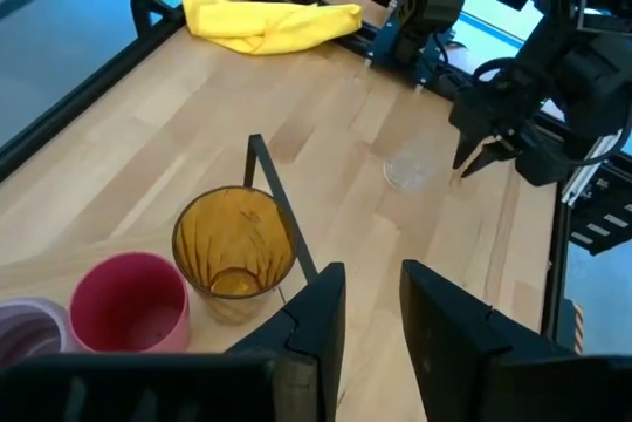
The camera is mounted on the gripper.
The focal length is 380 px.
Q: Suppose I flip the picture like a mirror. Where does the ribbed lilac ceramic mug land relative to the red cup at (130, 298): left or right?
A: right
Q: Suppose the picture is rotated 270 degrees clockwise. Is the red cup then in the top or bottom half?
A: bottom
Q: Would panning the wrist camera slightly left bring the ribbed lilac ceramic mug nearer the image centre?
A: yes
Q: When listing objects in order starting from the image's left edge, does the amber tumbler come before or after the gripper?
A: before
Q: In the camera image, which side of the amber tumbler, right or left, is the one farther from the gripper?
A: left
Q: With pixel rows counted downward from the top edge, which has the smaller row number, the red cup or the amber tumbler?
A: the amber tumbler
